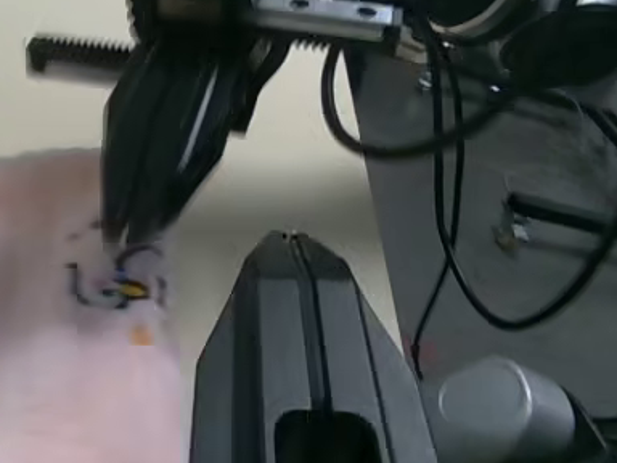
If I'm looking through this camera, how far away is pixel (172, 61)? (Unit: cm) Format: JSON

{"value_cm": 20.5}

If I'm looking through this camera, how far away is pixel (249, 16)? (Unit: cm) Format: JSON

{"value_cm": 20.7}

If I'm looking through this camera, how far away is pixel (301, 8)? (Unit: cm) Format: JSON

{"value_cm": 20.9}

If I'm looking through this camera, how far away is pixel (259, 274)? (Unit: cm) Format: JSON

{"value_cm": 9.9}

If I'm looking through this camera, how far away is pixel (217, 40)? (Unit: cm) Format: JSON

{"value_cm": 21.2}

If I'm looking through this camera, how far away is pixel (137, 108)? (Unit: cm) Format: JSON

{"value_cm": 19.2}

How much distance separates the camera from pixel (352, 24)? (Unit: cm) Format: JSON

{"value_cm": 20.8}

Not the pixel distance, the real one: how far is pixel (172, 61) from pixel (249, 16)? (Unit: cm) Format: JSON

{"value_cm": 2.9}

